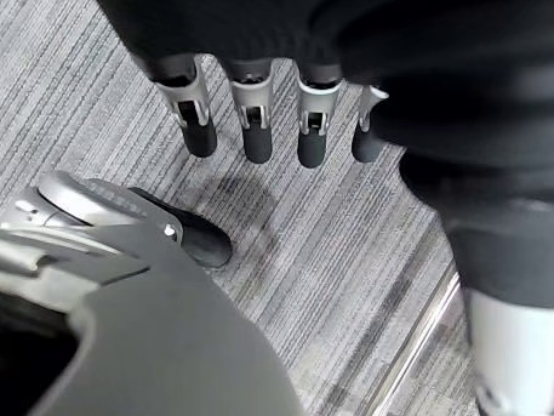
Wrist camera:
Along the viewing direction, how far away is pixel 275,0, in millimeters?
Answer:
76 millimeters
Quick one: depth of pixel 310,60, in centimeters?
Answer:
9 centimeters
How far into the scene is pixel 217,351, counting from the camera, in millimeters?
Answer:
139 millimeters
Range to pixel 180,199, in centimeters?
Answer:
60 centimeters
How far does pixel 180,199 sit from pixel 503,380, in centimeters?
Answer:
56 centimeters
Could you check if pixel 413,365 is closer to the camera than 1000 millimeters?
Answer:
Yes
